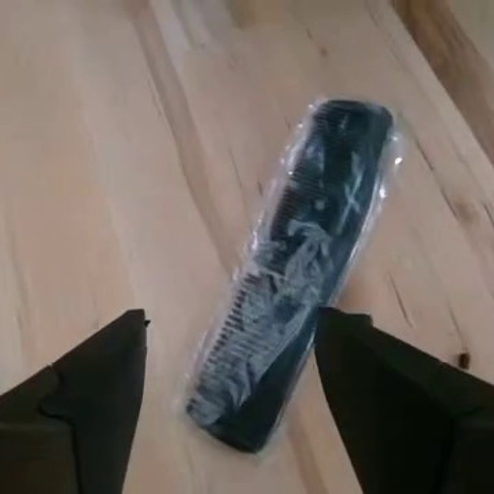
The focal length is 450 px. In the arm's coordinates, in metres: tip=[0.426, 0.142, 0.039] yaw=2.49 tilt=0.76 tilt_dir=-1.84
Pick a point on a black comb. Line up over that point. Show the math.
Black comb: at (291, 279)
Where the gripper would land: (267, 343)
Gap right in the picture ≈ 0.009 m
Gap up in the picture ≈ 0.019 m
Picture right, in the arm's axes = (cos(yaw), sin(yaw)) = (cos(2.49), sin(2.49)) = (-0.795, 0.606)
Picture up, in the arm's axes = (-sin(yaw), cos(yaw)) = (-0.606, -0.795)
Move = gap right × picture right + gap up × picture up = 0.009 × (-0.795, 0.606) + 0.019 × (-0.606, -0.795) = (-0.019, -0.010) m
Target = tip + move = (0.426, 0.142) + (-0.019, -0.010) = (0.407, 0.132) m
Length of the move = √((-0.019)² + (-0.010)²) = 0.021 m
Lined up to begin with (within 0.02 m)? 0.021 ≥ 0.02, so no
